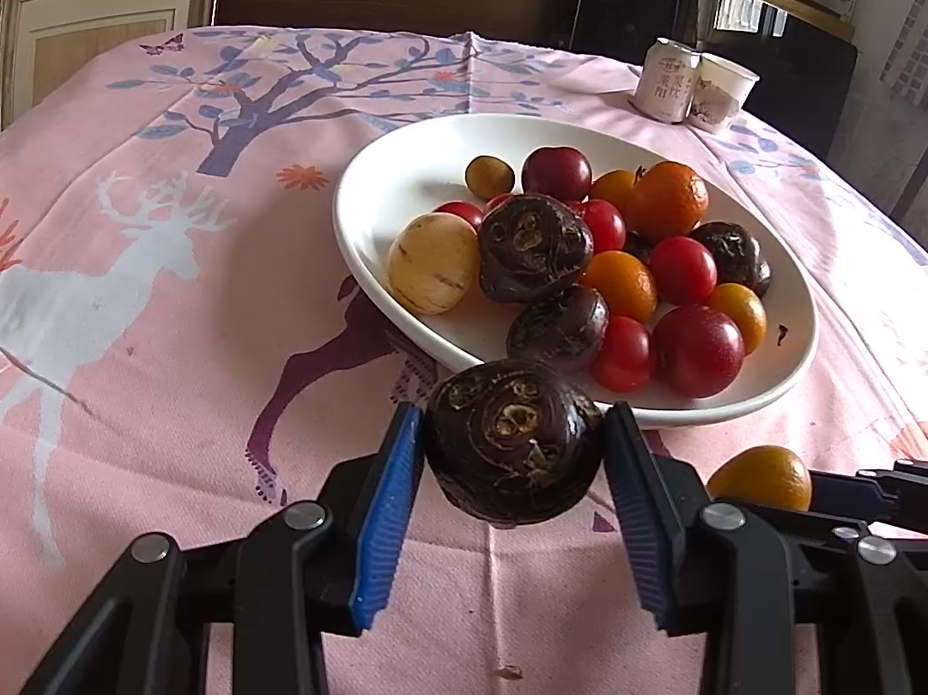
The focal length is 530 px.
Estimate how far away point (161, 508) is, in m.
0.13
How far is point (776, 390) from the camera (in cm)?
19.0
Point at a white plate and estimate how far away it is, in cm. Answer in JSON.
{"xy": [407, 172], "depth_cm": 29.3}
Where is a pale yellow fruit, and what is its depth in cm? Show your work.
Position in the image: (435, 258)
Edges: (433, 213), (433, 313)
Apparent span = 313 - 213 = 100 px
True span: about 4.0 cm
Depth = focal length * true span / apparent span = 530 * 4.0 / 100 = 21.2 cm
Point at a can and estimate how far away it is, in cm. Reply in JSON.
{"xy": [670, 64], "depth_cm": 53.6}
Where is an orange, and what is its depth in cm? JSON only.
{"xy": [760, 474], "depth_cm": 14.9}
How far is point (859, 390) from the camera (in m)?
0.25
